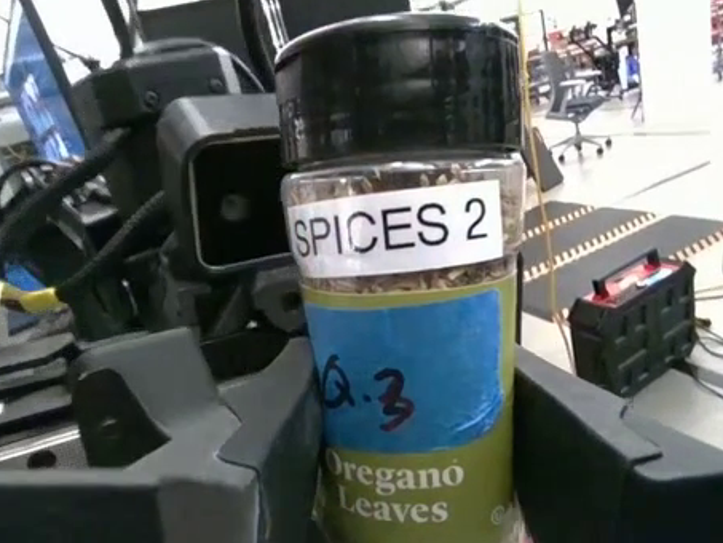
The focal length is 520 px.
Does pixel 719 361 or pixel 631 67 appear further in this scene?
pixel 631 67

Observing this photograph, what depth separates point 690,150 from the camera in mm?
4915

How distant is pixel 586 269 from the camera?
10.704 ft

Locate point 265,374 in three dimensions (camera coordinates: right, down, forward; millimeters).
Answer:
(-16, 17, 86)

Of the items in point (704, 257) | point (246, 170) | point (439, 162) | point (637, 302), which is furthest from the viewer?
point (704, 257)

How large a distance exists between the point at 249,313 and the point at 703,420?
211.1 cm

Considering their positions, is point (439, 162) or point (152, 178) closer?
point (439, 162)

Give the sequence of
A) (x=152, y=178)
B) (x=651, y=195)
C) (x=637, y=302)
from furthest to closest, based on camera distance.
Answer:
(x=651, y=195) > (x=637, y=302) > (x=152, y=178)

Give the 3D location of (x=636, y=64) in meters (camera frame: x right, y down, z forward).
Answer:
(2.973, -2.241, 5.555)

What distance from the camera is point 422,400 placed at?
0.268ft

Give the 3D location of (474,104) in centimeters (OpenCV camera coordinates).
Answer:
(1.7, -2.5, 7.8)

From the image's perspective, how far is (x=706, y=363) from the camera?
209.5 centimetres

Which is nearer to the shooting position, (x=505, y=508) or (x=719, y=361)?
(x=505, y=508)

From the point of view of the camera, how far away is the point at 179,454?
0.060 metres

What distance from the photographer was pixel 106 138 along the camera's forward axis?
207mm

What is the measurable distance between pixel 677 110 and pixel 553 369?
6.258 metres

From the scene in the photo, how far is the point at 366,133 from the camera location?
78mm

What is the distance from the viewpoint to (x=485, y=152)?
0.080m

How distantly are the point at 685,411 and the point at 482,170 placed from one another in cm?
219.3

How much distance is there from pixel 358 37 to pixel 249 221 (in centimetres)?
9.3

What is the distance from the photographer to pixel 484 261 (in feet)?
0.266

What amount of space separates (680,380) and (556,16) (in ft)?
16.378

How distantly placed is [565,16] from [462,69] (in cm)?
665.0
